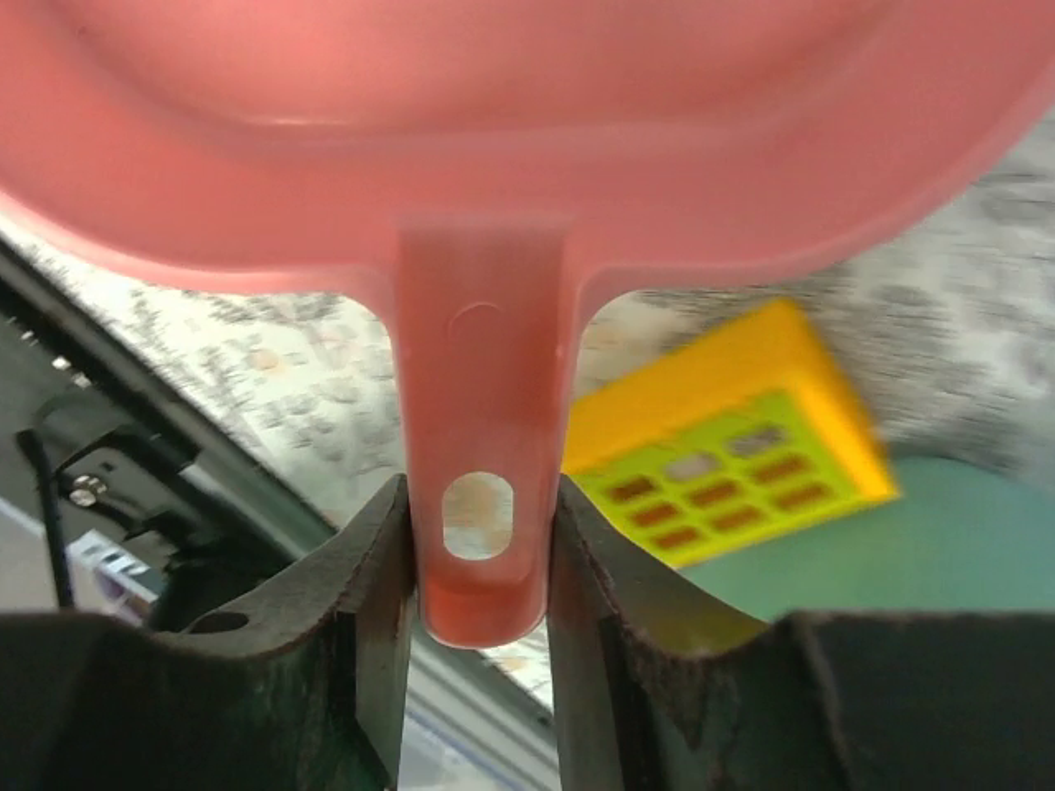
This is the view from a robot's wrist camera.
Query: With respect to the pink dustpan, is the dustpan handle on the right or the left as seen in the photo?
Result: Right.
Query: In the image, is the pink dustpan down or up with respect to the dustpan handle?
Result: Up.
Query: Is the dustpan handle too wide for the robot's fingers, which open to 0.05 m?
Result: No.
